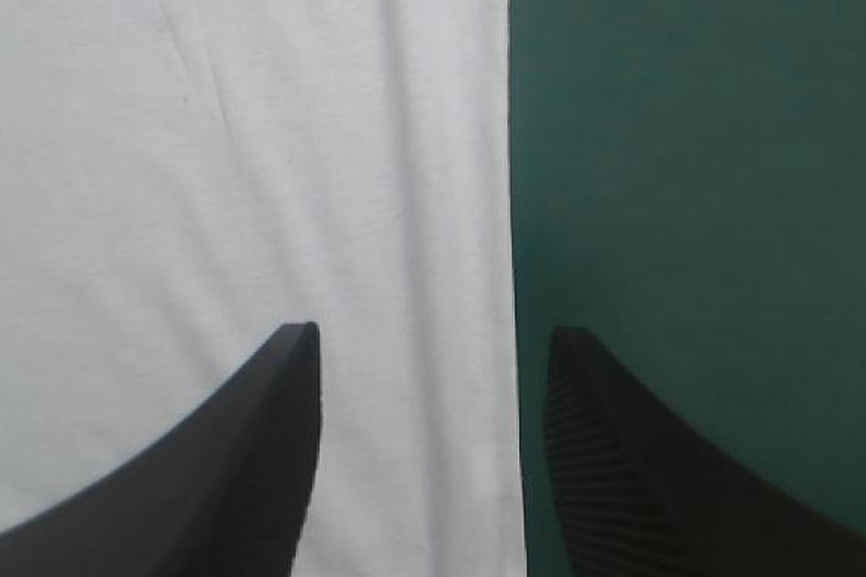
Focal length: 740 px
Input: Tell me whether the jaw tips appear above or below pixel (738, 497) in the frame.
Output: above
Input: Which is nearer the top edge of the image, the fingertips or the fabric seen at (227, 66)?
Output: the fabric seen at (227, 66)
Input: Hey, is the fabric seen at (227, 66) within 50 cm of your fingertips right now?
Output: yes
